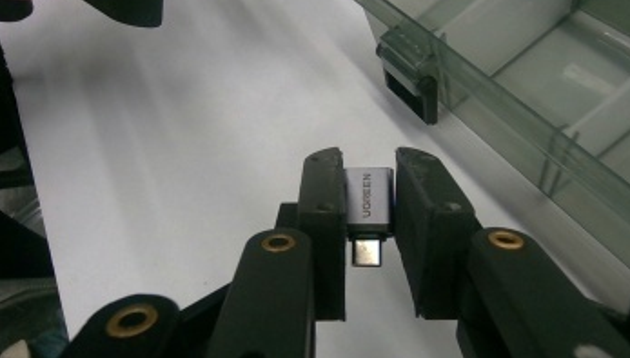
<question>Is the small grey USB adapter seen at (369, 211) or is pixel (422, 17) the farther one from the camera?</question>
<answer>My answer is pixel (422, 17).</answer>
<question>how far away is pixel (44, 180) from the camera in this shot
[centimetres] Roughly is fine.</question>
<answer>It's 23 centimetres away.</answer>
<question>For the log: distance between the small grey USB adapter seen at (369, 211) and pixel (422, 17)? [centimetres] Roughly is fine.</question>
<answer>12 centimetres or so.</answer>
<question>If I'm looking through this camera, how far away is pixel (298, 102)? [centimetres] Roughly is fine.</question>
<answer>It's 18 centimetres away.</answer>
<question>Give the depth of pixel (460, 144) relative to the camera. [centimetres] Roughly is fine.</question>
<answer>It's roughly 14 centimetres from the lens.</answer>
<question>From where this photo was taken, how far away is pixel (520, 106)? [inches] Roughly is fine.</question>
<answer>It's roughly 4 inches from the lens.</answer>
